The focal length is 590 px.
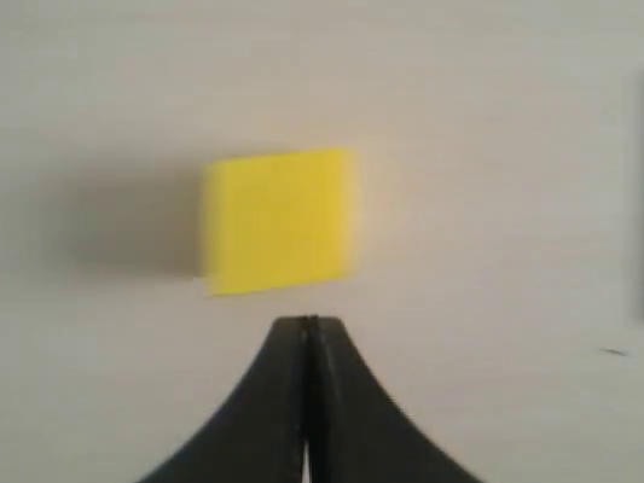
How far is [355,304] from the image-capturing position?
12.82 inches

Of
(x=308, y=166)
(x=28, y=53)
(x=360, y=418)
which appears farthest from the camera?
(x=28, y=53)

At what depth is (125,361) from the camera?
1.059 feet

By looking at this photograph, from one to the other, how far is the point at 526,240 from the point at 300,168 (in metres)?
0.140

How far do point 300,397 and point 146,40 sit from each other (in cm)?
27.7

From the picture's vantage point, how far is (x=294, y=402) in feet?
0.283

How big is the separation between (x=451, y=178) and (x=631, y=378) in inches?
5.71

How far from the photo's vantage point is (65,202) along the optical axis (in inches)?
12.53

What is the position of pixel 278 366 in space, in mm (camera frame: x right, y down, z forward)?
(-7, 20, 95)

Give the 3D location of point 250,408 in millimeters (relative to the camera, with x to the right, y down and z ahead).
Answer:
(-10, 23, 84)

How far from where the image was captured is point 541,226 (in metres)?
0.325

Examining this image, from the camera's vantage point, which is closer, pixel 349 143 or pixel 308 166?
pixel 308 166

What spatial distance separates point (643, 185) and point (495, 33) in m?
0.113

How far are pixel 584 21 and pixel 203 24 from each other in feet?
0.669

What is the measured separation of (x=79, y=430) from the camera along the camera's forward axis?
32.4 centimetres

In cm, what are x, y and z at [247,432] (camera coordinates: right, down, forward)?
(-1.0, 2.4, 7.7)

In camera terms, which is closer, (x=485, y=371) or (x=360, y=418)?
(x=360, y=418)

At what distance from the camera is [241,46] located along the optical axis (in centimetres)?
31.6

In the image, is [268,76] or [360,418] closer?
[360,418]

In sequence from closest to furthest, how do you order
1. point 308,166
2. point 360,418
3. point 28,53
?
point 360,418
point 308,166
point 28,53

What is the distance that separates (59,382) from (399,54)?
0.253 m

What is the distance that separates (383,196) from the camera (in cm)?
32.2

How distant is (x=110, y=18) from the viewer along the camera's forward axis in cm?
31.4
